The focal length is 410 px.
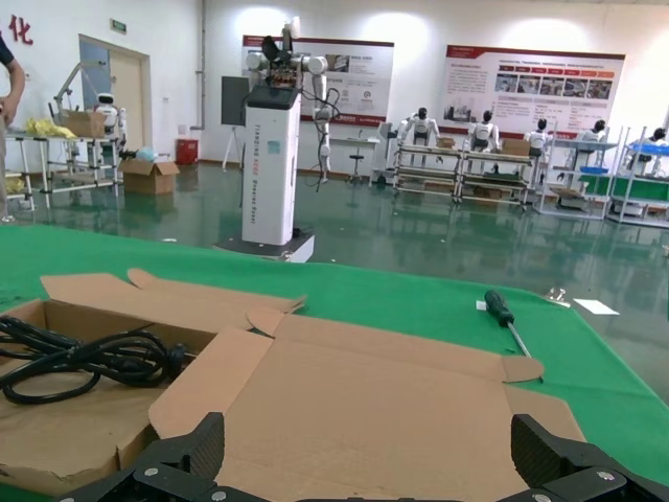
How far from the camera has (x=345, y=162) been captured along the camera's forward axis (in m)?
6.916

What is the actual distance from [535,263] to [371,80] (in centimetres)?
418.5

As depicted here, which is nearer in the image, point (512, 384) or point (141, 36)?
point (512, 384)

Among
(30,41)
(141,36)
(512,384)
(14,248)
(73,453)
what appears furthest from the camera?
(141,36)

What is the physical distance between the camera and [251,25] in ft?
21.675

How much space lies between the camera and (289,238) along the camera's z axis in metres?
2.733

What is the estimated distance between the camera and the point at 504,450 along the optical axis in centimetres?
31.0

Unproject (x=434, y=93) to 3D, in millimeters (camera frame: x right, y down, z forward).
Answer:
(1541, -2527, 6449)

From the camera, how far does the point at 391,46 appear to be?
6.358 metres

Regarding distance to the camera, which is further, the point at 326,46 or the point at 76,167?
the point at 326,46

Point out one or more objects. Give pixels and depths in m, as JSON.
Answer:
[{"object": "larger box lid", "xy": [376, 409], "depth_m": 0.340}]

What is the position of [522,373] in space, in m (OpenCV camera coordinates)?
(0.182, 0.118, 0.400)

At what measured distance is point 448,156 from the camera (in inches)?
246.19

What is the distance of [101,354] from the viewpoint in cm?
40.2

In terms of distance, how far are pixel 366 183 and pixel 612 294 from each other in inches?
170.57

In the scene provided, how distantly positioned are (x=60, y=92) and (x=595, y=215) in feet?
23.877

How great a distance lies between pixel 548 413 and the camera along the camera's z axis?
35.6cm

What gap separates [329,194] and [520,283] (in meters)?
3.229
